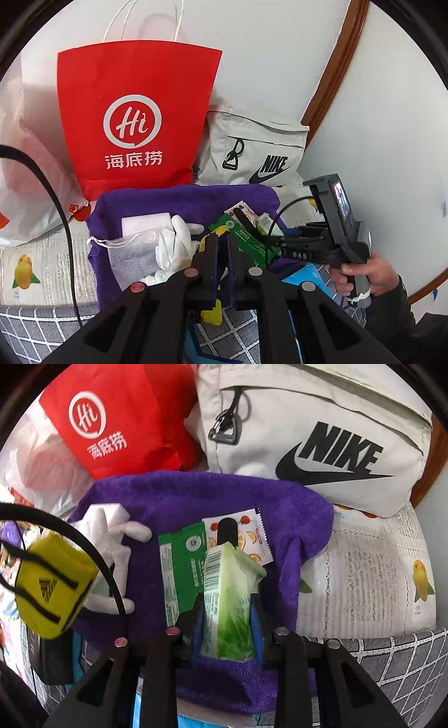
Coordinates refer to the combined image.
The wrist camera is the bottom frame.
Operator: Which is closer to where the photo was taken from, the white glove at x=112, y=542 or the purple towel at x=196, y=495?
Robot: white glove
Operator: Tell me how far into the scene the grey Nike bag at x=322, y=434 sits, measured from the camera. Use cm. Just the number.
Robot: 11.1
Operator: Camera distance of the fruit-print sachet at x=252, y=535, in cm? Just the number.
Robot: 17.1
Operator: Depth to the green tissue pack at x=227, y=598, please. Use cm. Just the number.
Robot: 9.9
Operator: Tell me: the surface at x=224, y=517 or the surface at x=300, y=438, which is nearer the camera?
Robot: surface at x=300, y=438
